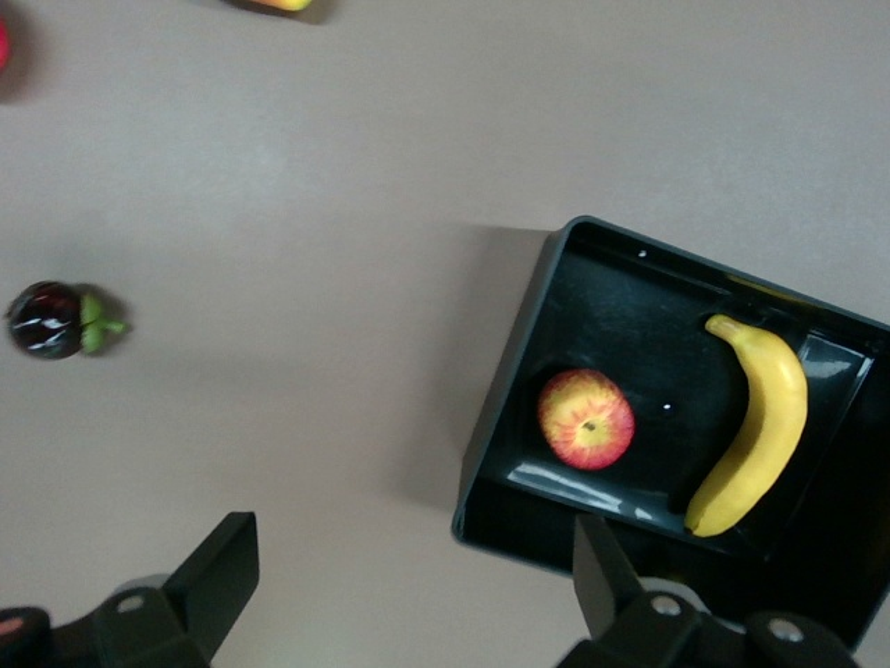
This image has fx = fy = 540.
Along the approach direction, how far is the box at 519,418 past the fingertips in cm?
30.4 cm
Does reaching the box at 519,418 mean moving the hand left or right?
right
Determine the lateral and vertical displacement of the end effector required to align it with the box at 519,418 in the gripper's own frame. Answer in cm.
right 7.1 cm, down 3.3 cm
